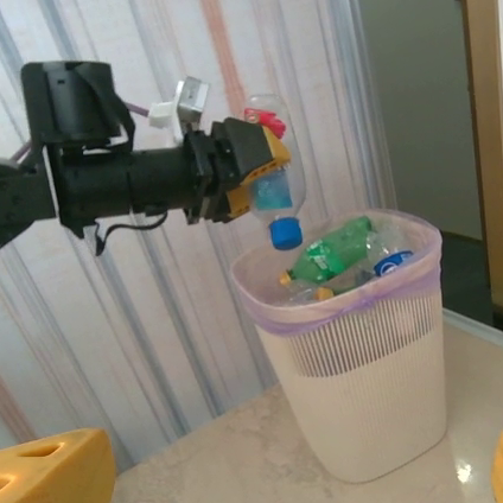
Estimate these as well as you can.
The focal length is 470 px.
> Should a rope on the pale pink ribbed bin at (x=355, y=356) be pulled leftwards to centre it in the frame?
Yes
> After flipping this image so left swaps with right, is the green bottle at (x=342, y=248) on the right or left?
Left
